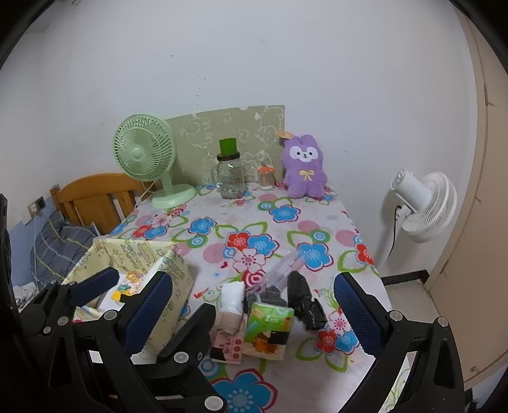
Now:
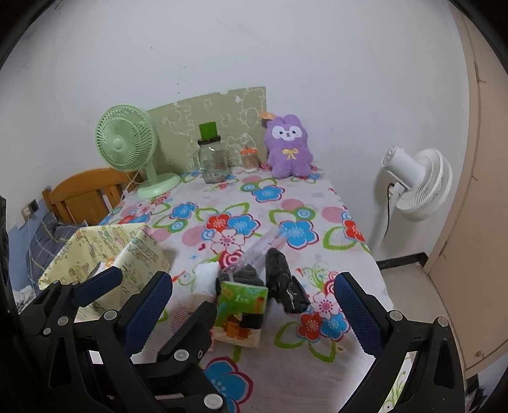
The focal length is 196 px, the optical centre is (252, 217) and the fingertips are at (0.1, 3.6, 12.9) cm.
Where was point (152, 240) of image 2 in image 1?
[180, 259]
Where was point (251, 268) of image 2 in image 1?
[275, 289]
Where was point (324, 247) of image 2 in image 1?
[339, 270]
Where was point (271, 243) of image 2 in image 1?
[291, 265]
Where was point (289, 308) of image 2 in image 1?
[310, 326]
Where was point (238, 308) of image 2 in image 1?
[267, 327]
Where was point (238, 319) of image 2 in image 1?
[266, 336]
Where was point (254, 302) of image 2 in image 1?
[282, 322]
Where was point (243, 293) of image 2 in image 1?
[273, 313]
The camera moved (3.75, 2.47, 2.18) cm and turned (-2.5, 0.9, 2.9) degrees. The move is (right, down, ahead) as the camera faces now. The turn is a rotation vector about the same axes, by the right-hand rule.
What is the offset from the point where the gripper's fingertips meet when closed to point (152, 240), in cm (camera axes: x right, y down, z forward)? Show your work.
Same point in image 1: (180, 259)
Lens distortion: too large to triangulate
Estimated depth ≈ 27.3 cm
Right of the camera ≈ -15.5 cm
Down from the camera ≈ 3.5 cm
From the fingertips = (right, down, depth) - fingertips = (-15.5, 3.5, 27.3) - (0.1, 3.6, 12.9) = (-15.6, -0.1, 14.4) cm
Between the fingers? no
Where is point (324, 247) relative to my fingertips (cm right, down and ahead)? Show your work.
Same point in image 1: (339, 270)
Lens distortion: too large to triangulate
Estimated depth ≈ 31.9 cm
Right of the camera ≈ 12.5 cm
Down from the camera ≈ 5.1 cm
From the fingertips = (right, down, depth) - fingertips = (12.5, 5.1, 31.9) - (0.1, 3.6, 12.9) = (12.4, 1.5, 19.0) cm
Between the fingers? no
